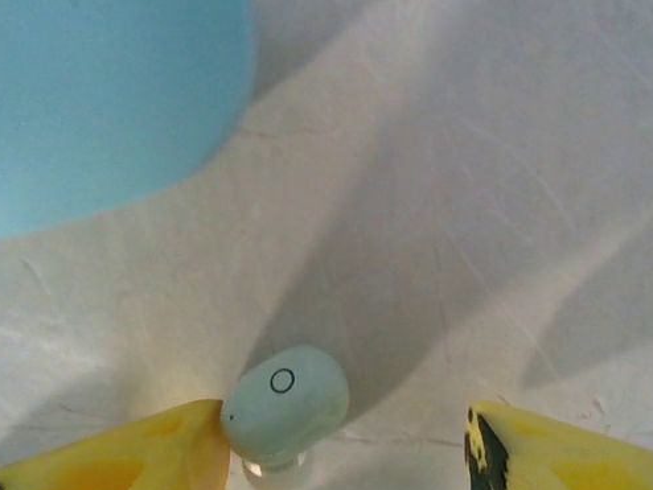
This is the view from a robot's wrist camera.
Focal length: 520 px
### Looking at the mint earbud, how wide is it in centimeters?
2.2 cm

